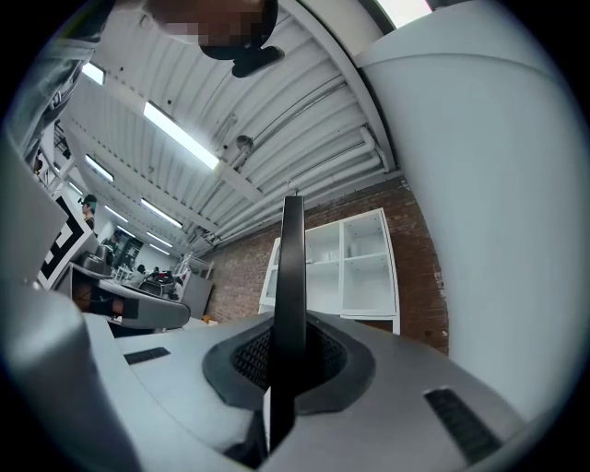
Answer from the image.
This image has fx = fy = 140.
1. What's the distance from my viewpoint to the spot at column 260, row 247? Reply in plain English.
In this image, the depth of the spot at column 260, row 247 is roughly 2.22 m.
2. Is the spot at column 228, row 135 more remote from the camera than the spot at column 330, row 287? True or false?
True
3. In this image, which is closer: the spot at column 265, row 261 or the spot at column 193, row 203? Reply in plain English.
The spot at column 265, row 261 and the spot at column 193, row 203 differ in depth, and the closer of them is the spot at column 265, row 261.
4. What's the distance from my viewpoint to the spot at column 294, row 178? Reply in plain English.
The camera sees the spot at column 294, row 178 at a depth of 1.82 m.
